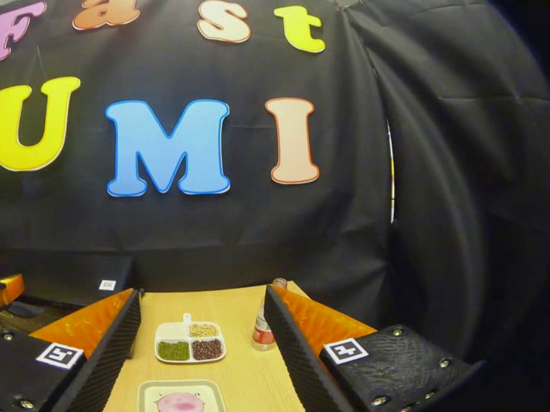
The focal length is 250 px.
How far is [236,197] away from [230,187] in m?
0.040

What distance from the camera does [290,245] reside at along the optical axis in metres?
0.807

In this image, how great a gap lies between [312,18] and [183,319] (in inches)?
49.43

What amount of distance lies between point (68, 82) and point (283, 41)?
0.710 meters

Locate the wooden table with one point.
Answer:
(242, 384)

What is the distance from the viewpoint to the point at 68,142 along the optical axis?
461mm

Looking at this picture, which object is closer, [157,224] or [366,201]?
[157,224]

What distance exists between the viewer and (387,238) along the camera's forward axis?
908mm

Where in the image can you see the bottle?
(263, 330)

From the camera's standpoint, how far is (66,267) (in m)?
0.390

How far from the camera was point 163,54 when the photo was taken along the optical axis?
52.4 cm

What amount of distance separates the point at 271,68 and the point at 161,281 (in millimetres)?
827

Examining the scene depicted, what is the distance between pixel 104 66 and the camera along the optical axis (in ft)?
1.499

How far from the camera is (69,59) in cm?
39.8

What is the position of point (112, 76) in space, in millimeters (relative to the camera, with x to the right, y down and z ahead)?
(-413, -406, 476)

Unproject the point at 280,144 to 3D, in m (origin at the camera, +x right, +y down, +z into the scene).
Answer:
(0.023, -0.203, 0.717)

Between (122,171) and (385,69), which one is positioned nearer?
(122,171)

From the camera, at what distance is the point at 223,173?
66.4 centimetres

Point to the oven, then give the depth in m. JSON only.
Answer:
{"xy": [72, 276], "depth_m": 0.364}
